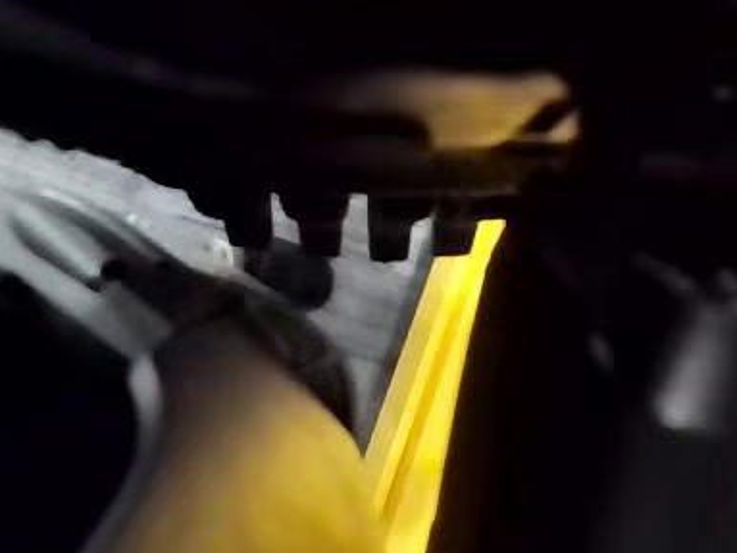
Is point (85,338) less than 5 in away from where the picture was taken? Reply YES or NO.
YES

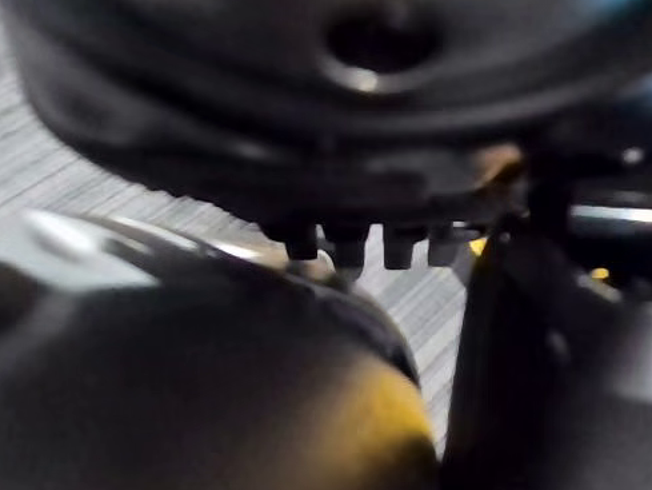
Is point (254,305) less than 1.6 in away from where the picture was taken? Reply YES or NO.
NO

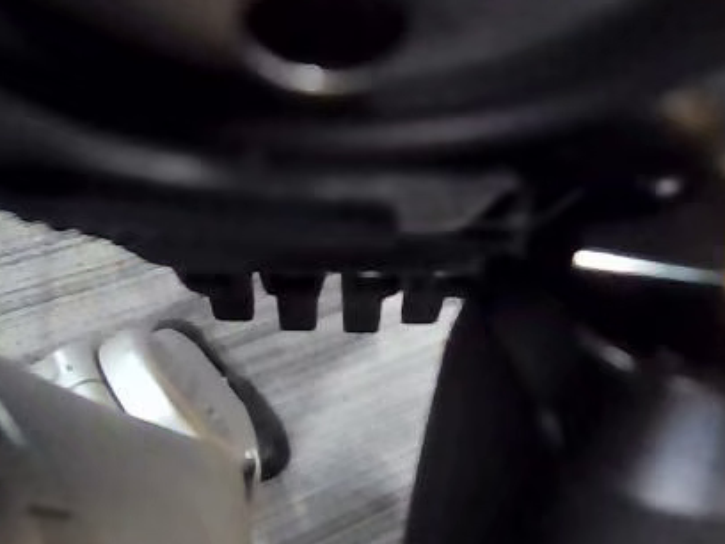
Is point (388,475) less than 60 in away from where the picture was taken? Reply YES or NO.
YES

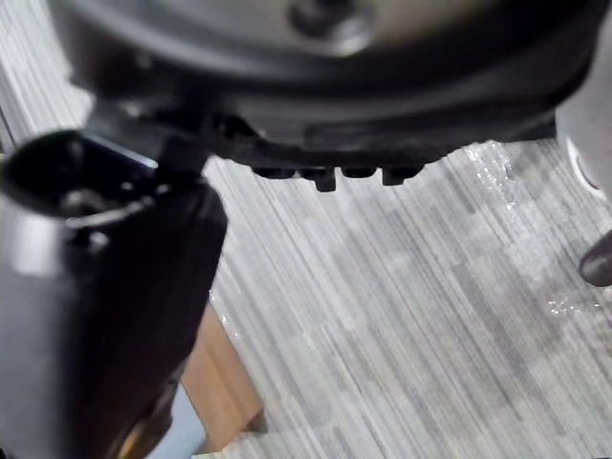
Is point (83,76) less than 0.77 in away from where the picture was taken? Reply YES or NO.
NO

